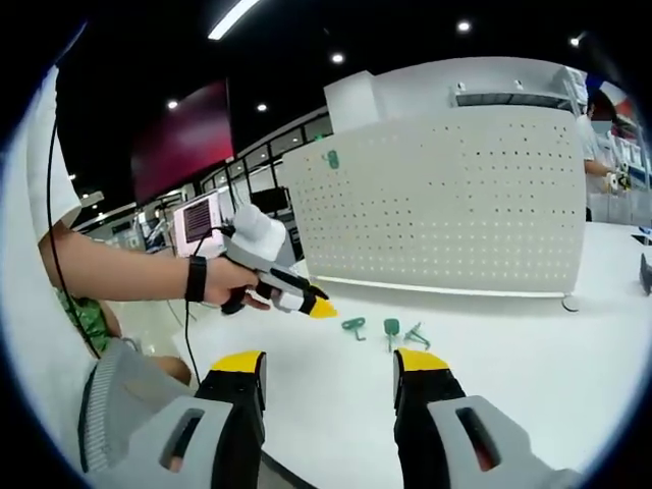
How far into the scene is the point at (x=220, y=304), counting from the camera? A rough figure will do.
about 26cm
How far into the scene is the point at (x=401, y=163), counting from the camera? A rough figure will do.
about 38cm
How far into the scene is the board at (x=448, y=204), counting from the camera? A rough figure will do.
about 35cm
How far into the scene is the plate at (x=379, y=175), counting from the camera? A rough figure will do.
about 42cm
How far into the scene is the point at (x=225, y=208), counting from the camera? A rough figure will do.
about 556cm
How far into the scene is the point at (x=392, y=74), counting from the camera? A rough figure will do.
about 209cm
